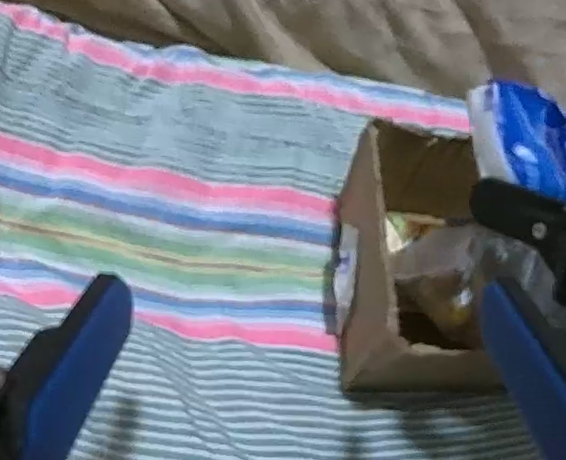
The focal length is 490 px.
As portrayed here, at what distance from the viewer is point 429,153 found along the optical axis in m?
0.253

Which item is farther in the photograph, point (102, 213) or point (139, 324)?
point (102, 213)

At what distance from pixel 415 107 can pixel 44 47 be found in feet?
0.843

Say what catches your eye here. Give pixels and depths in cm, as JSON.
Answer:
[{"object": "striped cloth", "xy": [117, 197], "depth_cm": 25.5}, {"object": "tissue pack", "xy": [534, 150], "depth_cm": 17.2}, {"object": "box", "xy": [373, 276], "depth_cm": 19.9}]

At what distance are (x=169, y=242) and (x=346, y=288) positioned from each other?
3.87 inches

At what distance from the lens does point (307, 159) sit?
0.292m

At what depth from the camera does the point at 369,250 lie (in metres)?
0.206

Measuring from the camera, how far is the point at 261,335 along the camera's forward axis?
0.235 m

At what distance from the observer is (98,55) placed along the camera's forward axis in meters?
0.278

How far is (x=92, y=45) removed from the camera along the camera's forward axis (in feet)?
0.912

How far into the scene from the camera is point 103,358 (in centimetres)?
10.5

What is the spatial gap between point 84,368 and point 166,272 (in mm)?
159

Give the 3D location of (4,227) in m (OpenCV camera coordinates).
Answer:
(-0.157, 0.004, 0.241)

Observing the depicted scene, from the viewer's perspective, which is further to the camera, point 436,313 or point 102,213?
point 102,213

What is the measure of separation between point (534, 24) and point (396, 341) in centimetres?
29.3

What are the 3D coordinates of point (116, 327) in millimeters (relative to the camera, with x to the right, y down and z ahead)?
(-41, 25, 113)

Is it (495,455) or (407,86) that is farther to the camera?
(407,86)

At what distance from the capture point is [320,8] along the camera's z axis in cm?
33.6
